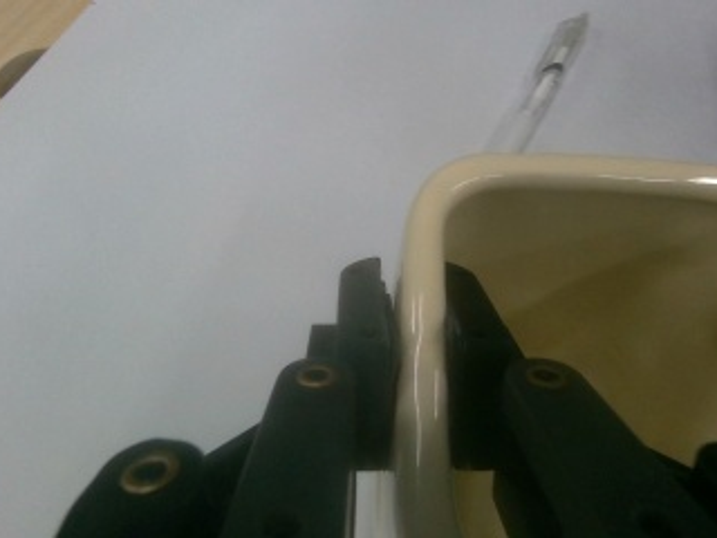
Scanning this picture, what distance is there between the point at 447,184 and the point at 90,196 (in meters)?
0.192

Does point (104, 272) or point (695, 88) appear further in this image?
point (695, 88)

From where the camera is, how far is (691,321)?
0.103m

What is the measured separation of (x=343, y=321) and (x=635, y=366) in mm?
102

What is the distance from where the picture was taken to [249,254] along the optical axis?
0.206 m

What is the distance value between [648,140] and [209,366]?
9.07 inches

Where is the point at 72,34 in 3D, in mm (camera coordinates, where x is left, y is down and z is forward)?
(163, -133, 274)

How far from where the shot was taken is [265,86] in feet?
0.837

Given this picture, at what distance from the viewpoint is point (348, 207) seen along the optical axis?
21.8cm

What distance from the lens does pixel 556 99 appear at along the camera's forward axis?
253 mm

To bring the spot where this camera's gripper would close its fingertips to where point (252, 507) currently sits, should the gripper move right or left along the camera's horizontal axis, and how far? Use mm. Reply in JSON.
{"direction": "left", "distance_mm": 20}

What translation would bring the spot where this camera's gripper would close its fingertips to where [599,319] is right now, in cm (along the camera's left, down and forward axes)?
(-5.7, 0.6, 2.1)

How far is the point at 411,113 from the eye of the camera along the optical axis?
247 millimetres

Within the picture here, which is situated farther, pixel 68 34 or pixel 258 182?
pixel 68 34

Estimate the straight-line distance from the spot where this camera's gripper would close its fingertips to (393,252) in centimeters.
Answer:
9.6

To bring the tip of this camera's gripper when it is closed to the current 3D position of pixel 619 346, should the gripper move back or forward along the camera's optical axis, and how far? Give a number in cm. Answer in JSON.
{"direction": "forward", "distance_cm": 2.8}

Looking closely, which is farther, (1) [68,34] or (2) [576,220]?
(1) [68,34]

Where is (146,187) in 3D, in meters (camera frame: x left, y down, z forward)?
(0.097, -0.038, 0.223)

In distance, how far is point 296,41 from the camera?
0.273 meters

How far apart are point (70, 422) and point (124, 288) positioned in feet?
0.178

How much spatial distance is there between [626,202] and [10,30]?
379 millimetres

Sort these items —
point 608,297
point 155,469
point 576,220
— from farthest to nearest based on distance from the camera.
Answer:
point 608,297, point 576,220, point 155,469

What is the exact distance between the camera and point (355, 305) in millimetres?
88

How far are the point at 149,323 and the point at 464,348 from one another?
15.2 centimetres

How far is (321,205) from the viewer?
0.219 m

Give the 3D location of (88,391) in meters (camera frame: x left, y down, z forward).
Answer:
(0.099, 0.045, 0.177)

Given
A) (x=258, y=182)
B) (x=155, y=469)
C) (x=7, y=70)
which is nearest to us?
(x=155, y=469)
